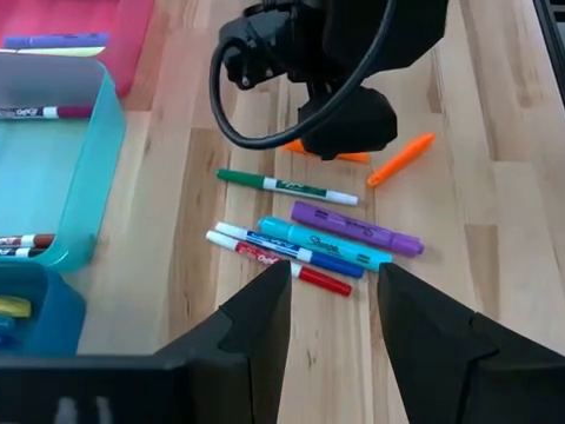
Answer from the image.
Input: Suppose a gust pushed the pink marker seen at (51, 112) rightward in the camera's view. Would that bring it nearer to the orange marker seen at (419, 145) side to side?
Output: yes
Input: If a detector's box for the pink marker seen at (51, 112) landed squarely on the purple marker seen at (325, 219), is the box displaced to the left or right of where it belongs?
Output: right
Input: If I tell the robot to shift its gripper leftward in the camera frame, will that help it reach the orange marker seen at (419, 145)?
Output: no
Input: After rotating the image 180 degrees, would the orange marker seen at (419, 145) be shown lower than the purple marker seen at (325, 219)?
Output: yes
